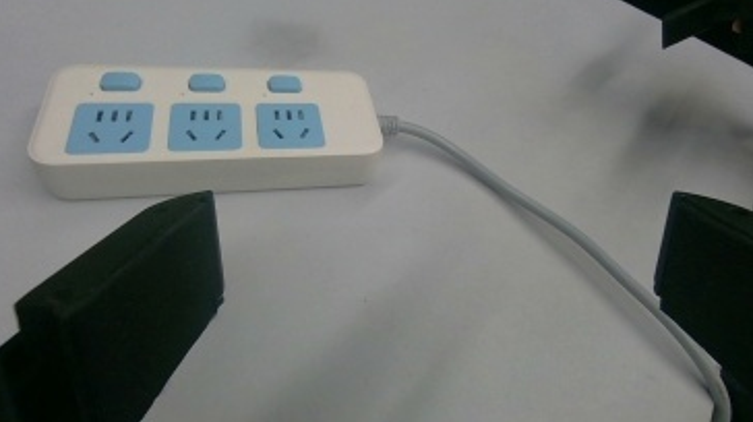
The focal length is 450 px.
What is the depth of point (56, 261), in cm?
19.5
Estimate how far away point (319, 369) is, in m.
0.190
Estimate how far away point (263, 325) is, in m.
0.197
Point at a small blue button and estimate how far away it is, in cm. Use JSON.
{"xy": [118, 81], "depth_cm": 23.0}
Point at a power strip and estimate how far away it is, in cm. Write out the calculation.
Pixel: (149, 129)
Endpoints: (34, 132), (379, 132)
Apparent size = 379 − 34 = 345 px
Actual size ≈ 16.4 cm
Distance = focal length × actual size / apparent size = 450 × 16.4 / 345 = 21.4 cm
